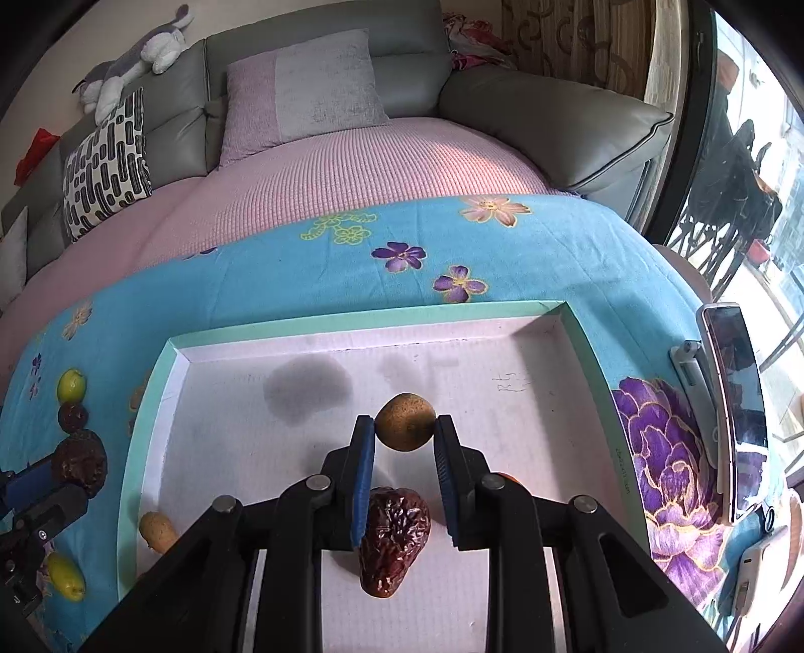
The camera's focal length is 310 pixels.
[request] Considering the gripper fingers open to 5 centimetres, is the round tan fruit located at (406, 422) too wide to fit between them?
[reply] no
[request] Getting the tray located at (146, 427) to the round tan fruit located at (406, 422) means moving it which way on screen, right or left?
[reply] right
